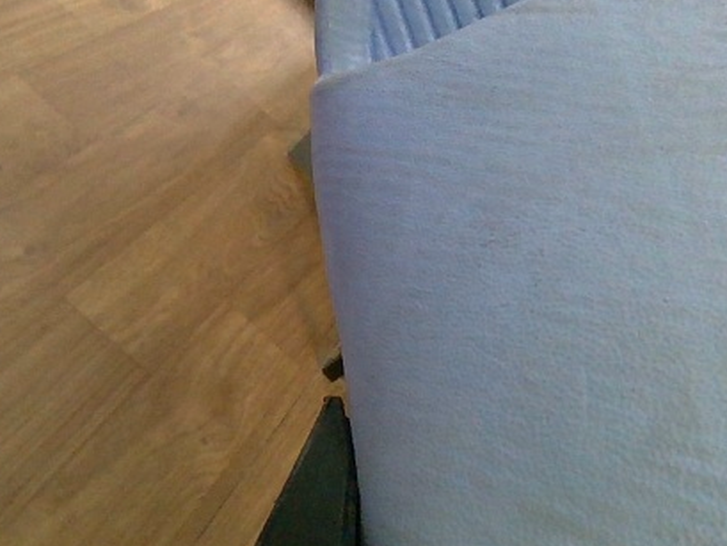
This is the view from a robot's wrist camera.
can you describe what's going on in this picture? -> a smooth, pale blue object with a lightly textured surface fills most of the right side, with a ridged blue area at the top. behind it on the left is a brown wood-look surface with plank lines. a dark shape pokes in at the bottom, and small bits of something darker peek out from behind the blue object's edge.
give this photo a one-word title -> closeup
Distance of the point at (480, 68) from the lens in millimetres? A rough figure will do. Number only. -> 93
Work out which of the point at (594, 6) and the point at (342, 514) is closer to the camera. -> point at (342, 514)
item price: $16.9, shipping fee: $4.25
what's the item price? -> the item price is $16.9.
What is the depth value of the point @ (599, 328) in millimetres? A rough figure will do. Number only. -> 72
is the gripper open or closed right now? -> i can't tell, since no gripper fingers are clearly visible here.
